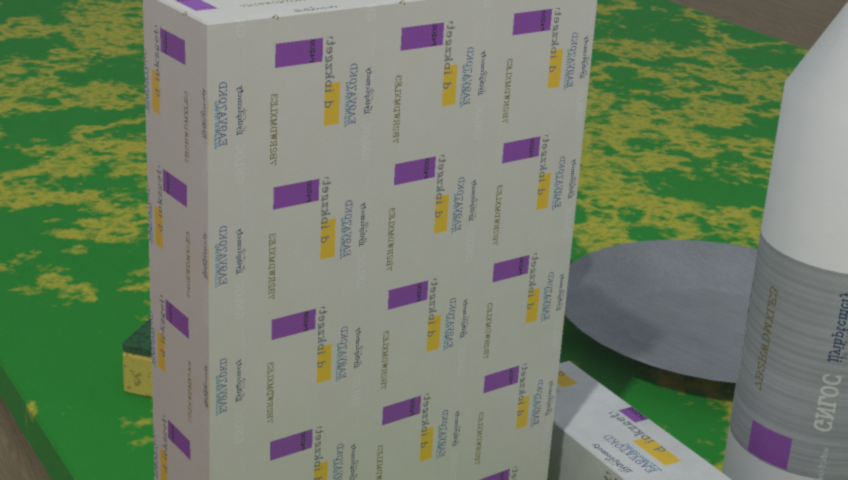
[request] What is the true 3D distance from the point at (69, 34) to the point at (773, 179)? In centimetres, please. Just the number.
[reply] 105.4
[request] hey which is further back, the point at (575, 368) or the point at (230, 370)
[reply] point at (575, 368)
[request] How far off is the point at (69, 34) from whoever took this picture? In centimetres, please. Just the number.
[reply] 156.2
[request] Compared to the point at (255, 262), how much farther from the lens is the point at (773, 179)? In centimetres, please. Just the number.
[reply] 12.0
[request] From the camera's point of view, is the point at (572, 302) or the point at (767, 312) farther away?
[reply] point at (572, 302)
